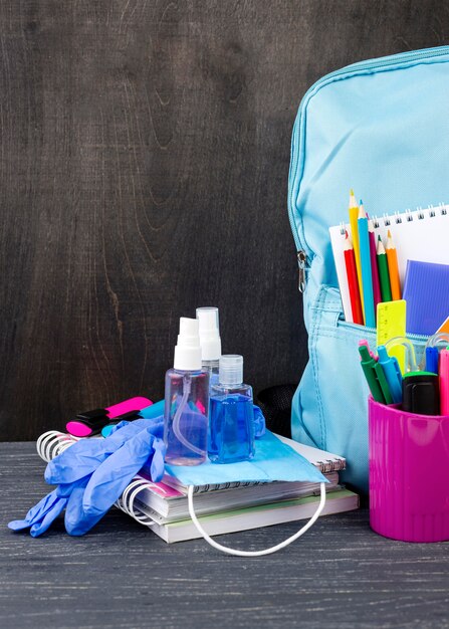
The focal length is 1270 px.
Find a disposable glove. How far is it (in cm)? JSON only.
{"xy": [82, 470], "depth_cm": 110.2}
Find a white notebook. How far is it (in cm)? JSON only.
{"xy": [250, 515], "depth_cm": 109.7}
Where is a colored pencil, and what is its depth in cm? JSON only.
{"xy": [356, 240], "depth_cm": 114.7}
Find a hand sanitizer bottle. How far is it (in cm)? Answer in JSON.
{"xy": [186, 400], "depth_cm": 113.7}
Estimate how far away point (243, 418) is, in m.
1.146
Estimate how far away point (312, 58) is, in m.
1.386
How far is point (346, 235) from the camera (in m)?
1.167
